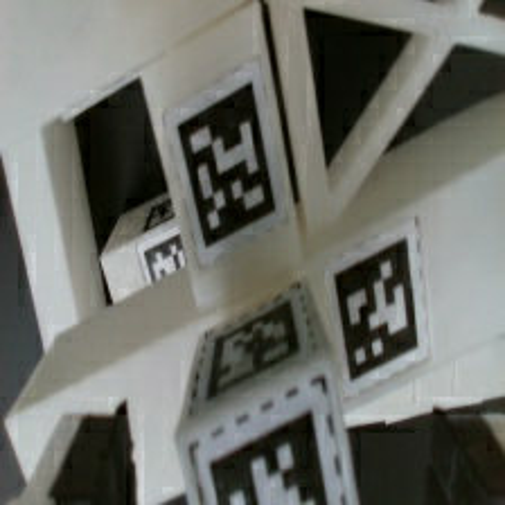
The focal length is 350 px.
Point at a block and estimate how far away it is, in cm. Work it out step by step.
Pixel: (262, 422)
Endpoints: (180, 420), (338, 391)
Apparent size = √((338 − 180)² + (420 − 391)²) = 161 px
Real size ≈ 3.1 cm
Depth = focal length × real size / apparent size = 350 × 3.1 / 161 = 6.7 cm
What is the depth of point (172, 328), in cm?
10.5
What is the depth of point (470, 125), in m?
0.116
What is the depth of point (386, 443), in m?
0.214
